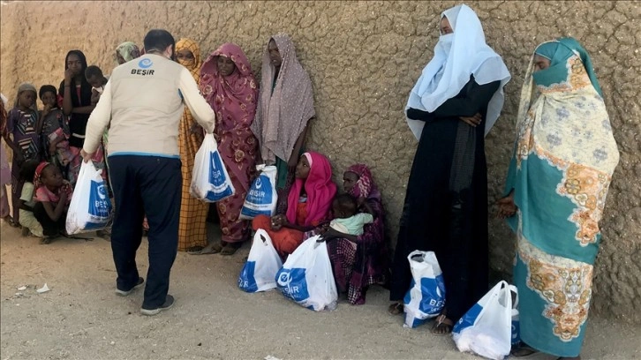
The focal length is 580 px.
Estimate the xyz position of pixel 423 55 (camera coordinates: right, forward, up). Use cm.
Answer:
(70, 398, 86)

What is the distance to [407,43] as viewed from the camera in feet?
13.3

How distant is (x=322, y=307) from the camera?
3742mm

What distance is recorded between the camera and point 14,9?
27.0 ft

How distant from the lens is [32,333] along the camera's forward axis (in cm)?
346

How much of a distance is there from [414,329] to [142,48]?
4282mm

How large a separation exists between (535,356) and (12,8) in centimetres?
829

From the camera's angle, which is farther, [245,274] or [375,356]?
[245,274]

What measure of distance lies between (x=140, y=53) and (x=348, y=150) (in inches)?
93.4

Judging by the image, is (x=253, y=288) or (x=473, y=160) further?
(x=253, y=288)

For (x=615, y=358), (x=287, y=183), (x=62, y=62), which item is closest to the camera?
(x=615, y=358)

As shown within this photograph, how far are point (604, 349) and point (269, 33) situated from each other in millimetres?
3409

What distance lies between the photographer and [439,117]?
3.40m

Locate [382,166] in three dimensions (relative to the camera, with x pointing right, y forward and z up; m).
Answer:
(0.46, 4.25, 0.10)

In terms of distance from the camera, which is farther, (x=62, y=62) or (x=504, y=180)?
(x=62, y=62)

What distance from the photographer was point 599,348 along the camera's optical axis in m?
3.14

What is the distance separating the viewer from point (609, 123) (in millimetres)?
2852

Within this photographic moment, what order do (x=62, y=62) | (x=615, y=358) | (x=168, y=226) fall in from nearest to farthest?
(x=615, y=358), (x=168, y=226), (x=62, y=62)

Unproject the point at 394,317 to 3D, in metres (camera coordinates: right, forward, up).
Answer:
(0.46, 3.65, -0.86)

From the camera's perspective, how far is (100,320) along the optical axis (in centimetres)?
361

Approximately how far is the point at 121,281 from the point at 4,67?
607 cm

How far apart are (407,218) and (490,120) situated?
0.77m

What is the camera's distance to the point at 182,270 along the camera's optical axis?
178 inches
